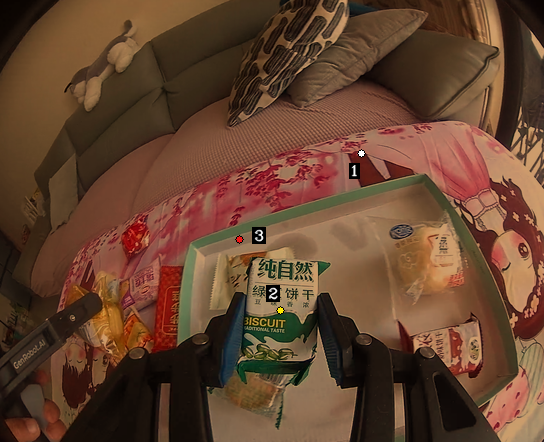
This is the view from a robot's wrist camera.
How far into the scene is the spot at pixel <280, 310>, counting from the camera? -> 0.10 meters
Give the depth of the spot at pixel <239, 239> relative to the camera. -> 0.25 meters
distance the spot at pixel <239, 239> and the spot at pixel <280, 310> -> 0.16 meters
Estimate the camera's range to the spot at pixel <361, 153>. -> 0.28 meters
